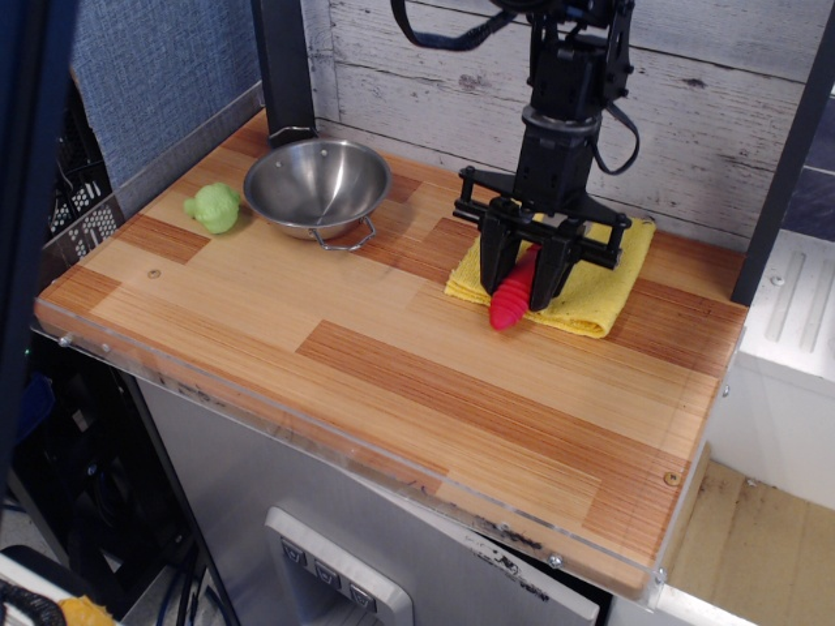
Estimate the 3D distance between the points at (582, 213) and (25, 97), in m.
0.323
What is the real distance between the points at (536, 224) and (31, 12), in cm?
33.7
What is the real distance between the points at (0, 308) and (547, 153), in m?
0.313
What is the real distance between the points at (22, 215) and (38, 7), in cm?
3.9
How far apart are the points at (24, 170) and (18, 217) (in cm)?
0.9
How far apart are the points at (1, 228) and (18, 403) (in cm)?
4.0
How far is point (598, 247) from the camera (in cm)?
43.3
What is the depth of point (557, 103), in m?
0.405
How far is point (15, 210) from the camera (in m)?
0.151
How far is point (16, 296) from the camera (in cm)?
15.8
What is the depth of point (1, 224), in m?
0.150
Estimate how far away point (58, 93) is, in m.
0.149
